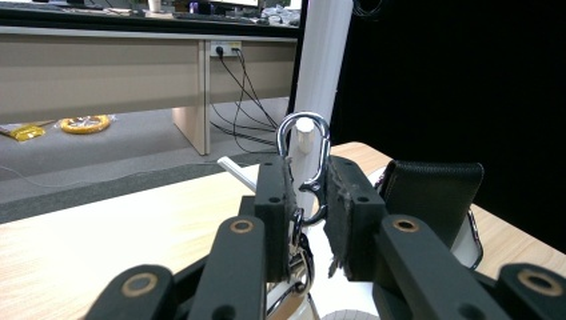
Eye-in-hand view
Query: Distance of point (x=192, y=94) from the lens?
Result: 162.4 cm
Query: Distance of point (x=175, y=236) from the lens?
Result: 34.2 cm
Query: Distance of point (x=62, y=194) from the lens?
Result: 138.8 cm
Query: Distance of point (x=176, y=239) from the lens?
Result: 33.8 cm
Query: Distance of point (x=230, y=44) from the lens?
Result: 158.0 cm
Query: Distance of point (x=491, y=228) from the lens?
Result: 41.9 cm
